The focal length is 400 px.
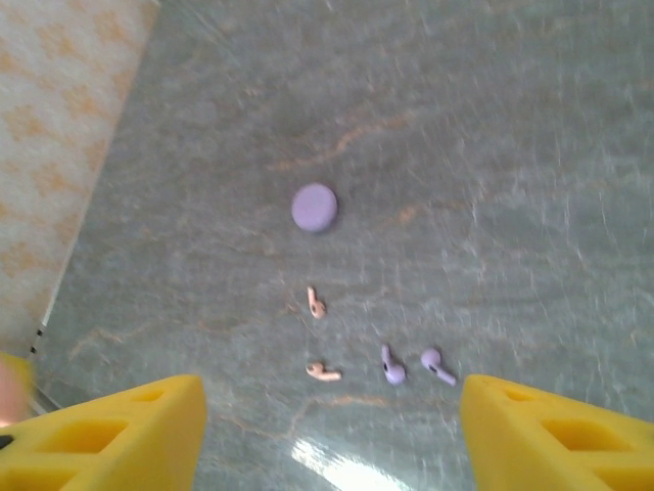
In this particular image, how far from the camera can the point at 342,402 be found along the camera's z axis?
1.189ft

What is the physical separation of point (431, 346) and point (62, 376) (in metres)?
0.547

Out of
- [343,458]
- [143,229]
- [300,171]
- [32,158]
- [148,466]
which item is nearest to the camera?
[148,466]

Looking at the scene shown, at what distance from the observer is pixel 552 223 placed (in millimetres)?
312

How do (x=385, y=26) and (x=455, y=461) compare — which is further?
(x=385, y=26)

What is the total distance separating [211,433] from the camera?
1.398 feet

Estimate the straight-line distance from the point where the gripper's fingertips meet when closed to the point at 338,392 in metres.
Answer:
0.292

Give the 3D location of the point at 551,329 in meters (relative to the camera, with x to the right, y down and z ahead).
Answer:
(0.165, 0.065, 0.296)

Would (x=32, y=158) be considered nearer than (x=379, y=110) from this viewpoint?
No

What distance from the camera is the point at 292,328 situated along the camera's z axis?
0.406 meters

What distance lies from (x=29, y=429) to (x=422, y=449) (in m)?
0.314

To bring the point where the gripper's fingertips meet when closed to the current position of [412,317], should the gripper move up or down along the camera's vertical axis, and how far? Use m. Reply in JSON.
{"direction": "down", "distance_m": 0.031}

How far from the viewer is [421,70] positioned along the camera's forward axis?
1.319 feet

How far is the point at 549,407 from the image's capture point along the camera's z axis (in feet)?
0.237

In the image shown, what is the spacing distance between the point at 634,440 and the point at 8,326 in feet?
2.814

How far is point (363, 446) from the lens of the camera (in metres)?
0.344

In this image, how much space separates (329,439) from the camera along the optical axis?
0.360m

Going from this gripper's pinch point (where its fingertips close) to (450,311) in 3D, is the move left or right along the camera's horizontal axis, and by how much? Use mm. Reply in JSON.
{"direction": "right", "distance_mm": 100}

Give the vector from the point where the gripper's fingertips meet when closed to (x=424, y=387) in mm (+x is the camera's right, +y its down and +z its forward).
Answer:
(77, 85, 238)

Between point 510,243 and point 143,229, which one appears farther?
point 143,229

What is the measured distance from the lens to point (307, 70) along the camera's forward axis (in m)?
0.480

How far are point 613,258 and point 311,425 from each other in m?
0.287

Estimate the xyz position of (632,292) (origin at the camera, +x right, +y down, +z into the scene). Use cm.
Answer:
(21.1, 3.5, 27.8)

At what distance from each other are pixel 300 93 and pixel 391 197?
188 mm

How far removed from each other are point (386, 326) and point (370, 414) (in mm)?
77

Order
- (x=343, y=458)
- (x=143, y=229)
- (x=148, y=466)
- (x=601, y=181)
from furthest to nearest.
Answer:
(x=143, y=229), (x=343, y=458), (x=601, y=181), (x=148, y=466)

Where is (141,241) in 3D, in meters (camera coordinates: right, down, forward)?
(-0.267, 0.000, 0.559)
